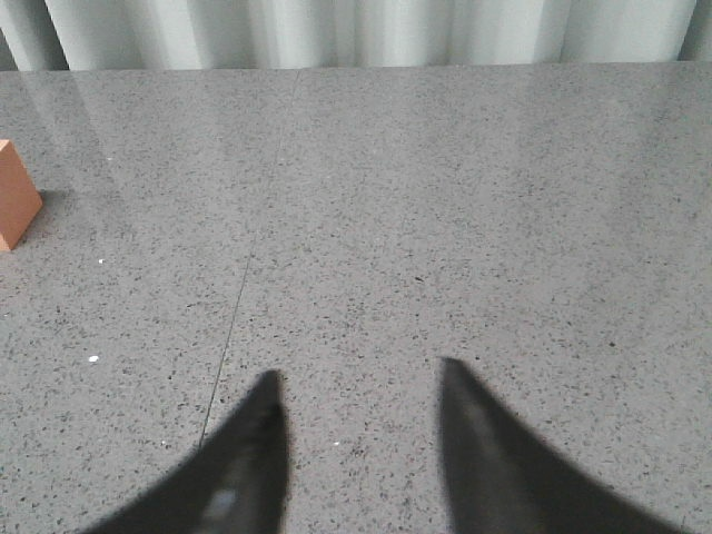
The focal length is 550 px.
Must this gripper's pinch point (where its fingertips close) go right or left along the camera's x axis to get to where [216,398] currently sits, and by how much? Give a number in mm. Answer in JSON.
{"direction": "left", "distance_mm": 81}

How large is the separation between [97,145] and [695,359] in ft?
1.691

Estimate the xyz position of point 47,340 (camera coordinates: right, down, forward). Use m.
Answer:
(-0.193, 0.055, 0.349)

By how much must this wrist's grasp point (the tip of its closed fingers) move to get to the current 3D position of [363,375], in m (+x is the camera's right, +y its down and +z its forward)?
(0.003, 0.040, 0.206)

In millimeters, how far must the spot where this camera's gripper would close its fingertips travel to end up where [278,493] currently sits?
25

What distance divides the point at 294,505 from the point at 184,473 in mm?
199

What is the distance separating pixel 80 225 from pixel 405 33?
40.2 cm

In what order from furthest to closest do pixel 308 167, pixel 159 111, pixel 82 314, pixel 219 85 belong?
pixel 219 85, pixel 159 111, pixel 308 167, pixel 82 314

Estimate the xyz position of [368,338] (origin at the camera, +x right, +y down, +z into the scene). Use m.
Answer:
(0.010, 0.053, 0.343)

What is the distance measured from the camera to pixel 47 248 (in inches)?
16.39

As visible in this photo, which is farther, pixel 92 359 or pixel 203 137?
pixel 203 137

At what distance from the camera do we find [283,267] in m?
0.393

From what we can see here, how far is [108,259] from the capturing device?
0.404 meters

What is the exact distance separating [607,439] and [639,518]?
12 mm

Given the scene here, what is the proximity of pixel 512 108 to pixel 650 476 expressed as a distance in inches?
20.79

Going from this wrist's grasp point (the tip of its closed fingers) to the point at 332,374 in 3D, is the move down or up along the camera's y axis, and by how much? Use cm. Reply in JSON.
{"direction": "down", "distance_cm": 3.9}

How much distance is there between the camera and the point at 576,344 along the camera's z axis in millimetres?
336

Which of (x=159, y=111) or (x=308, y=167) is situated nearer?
(x=308, y=167)

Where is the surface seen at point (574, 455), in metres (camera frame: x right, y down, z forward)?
(0.040, 0.036, 0.100)

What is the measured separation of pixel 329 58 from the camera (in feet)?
2.145

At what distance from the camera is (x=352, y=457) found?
0.936ft

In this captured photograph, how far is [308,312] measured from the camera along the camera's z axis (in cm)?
36.1

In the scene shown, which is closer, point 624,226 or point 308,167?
point 624,226

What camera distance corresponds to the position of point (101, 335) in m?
0.351

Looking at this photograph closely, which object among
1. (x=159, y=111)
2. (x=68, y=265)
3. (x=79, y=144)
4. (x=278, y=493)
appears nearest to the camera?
(x=278, y=493)

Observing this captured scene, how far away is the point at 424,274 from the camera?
0.384 metres

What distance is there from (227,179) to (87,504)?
0.420 m
